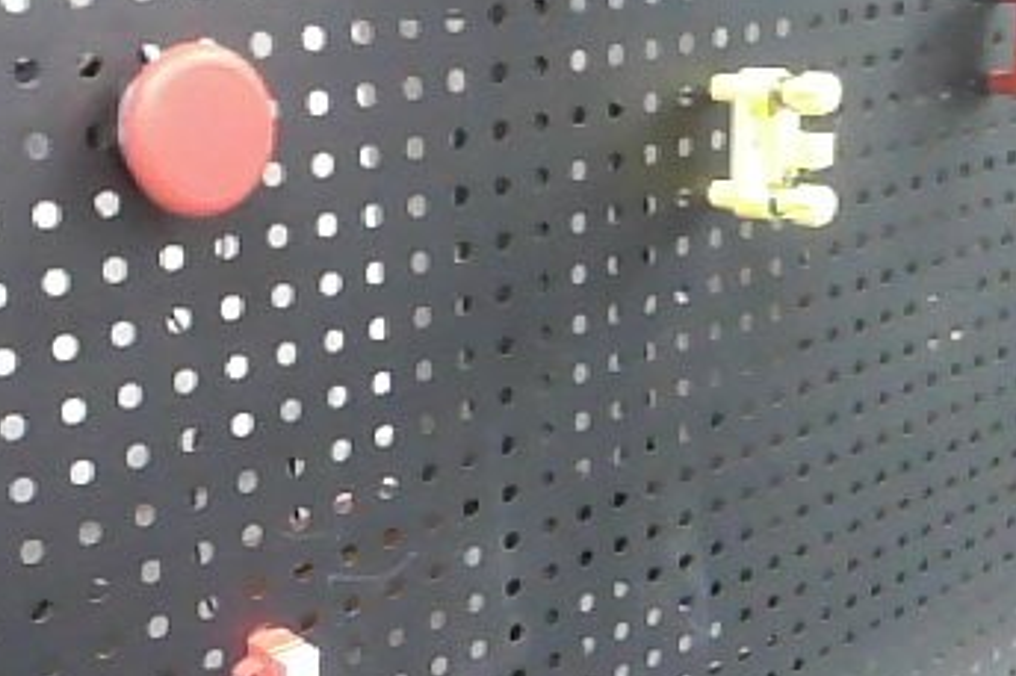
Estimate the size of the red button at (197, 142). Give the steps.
Physical span ≈ 3.7 cm
Edges: (197, 42), (197, 214)
Span in pixels = 214 − 42 = 172 px
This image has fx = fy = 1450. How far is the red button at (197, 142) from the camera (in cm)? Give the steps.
Distance = focal length × physical span ÷ span in pixels = 1450 × 3.7 ÷ 172 = 31.2 cm
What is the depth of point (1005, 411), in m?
0.604
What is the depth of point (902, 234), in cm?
53.0
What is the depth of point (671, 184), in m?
0.452
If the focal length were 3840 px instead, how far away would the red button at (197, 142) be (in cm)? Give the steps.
Distance = focal length × physical span ÷ span in pixels = 3840 × 3.7 ÷ 172 = 82.6 cm
